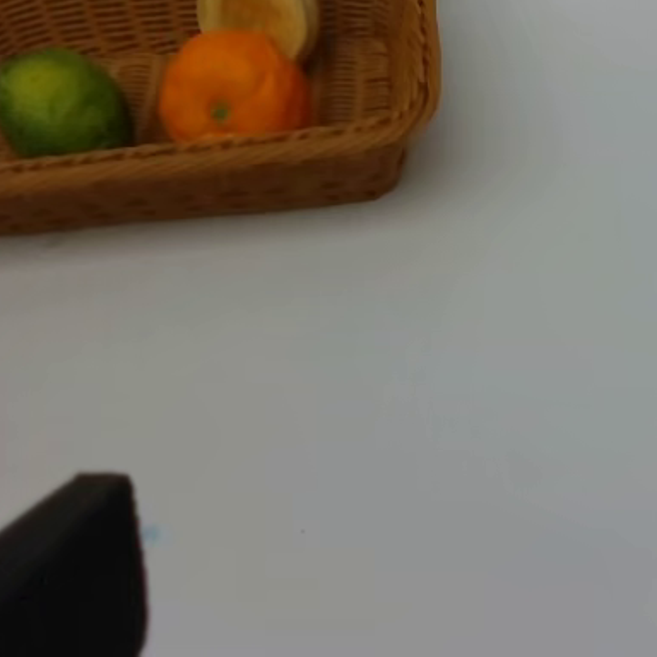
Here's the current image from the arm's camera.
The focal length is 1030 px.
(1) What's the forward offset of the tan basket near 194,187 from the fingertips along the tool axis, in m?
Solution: Roughly 0.378 metres ahead of the tips.
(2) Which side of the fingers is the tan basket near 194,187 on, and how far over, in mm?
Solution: About 143 millimetres left, I think.
